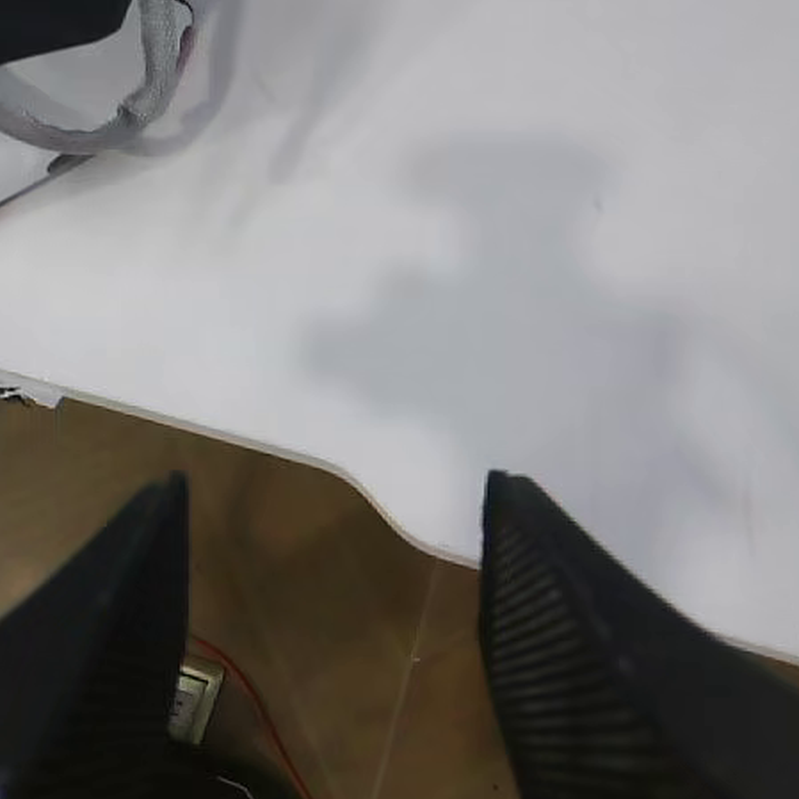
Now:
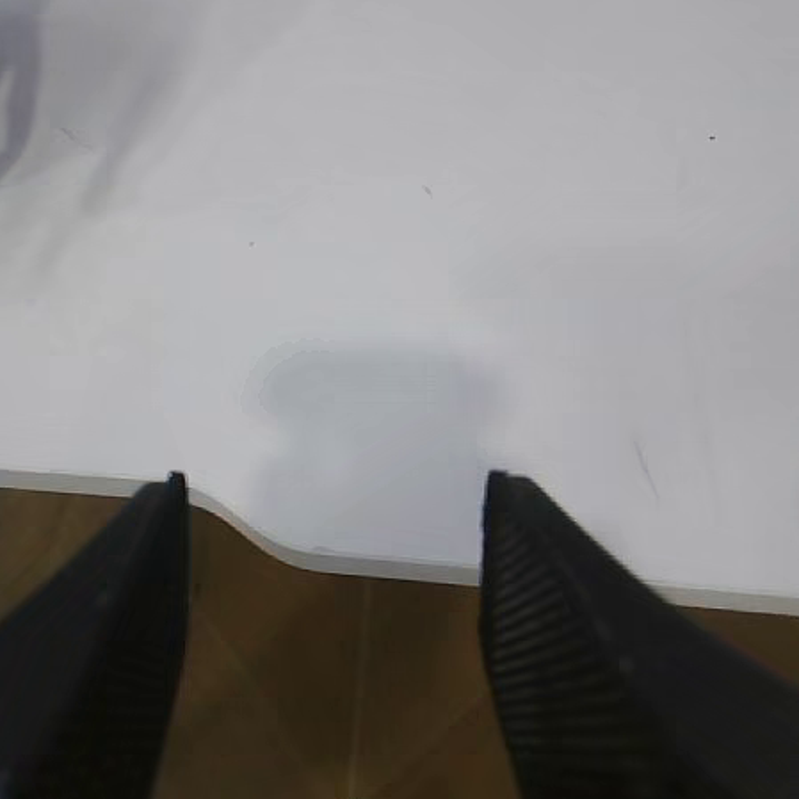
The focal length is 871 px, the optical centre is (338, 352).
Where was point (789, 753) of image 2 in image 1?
on the gripper
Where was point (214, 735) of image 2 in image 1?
[305, 576]
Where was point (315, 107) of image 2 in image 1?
[502, 93]
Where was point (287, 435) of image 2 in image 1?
[427, 436]
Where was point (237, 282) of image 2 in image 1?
[402, 275]
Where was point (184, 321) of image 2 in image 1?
[349, 307]
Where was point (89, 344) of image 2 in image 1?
[266, 316]
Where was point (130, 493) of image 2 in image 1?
[287, 460]
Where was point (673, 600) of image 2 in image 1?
[743, 653]
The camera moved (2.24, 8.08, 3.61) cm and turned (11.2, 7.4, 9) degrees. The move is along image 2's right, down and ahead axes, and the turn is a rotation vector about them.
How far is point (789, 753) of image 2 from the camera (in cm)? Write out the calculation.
Match in image 1: it moves with the camera, so can't triangulate
Depth ≈ 6.2 cm
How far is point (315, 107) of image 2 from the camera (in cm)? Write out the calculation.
Match in image 1: (502, 93)
Lens distortion: small
With the camera's turn undone = (502, 93) rotated by (-11.2, -7.4, -9) degrees = (357, 260)
Parallax in y = 260 − 107 = 153 px
Pixels from centre = 260 − 352 = -92 px
Depth = (focal length × move down − pixels from centre × move ahead) ÷ parallax = (871 × 8.08 − (-92) × 3.61) ÷ 153 = (7037.68 − (-332.12)) ÷ 153 = 7369.8 ÷ 153 = 48.2 cm
